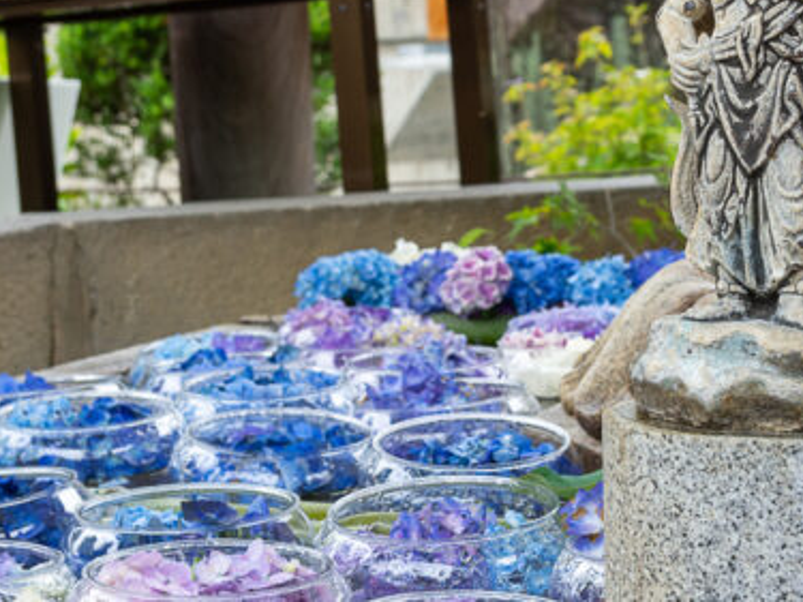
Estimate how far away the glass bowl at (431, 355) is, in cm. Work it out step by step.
Opposite edges: (349, 357), (504, 363)
Real size ≈ 26.9 cm
Size in the image = sqrt((504 - 349)^2 + (363 - 357)^2) = 155 px
Focal length ≈ 1610 px
Distance from the camera = focal length * real size / size in the image = 1610 * 26.9 / 155 = 279.4 cm
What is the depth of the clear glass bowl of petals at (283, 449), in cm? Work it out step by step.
Opposite edges: (175, 445), (367, 472)
Real size ≈ 25.4 cm
Size in the image = sqrt((367 - 175)^2 + (472 - 445)^2) = 194 px
Distance from the camera = focal length * real size / size in the image = 1610 * 25.4 / 194 = 210.8 cm
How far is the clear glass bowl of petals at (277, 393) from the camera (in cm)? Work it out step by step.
Opposite edges: (177, 396), (347, 386)
Real size ≈ 26.5 cm
Size in the image = sqrt((347 - 177)^2 + (396 - 386)^2) = 170 px
Distance from the camera = focal length * real size / size in the image = 1610 * 26.5 / 170 = 251.0 cm
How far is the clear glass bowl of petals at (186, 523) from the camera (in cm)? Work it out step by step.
Opposite edges: (67, 544), (308, 516)
Real size ≈ 25.6 cm
Size in the image = sqrt((308 - 67)^2 + (544 - 516)^2) = 243 px
Distance from the camera = focal length * real size / size in the image = 1610 * 25.6 / 243 = 169.6 cm
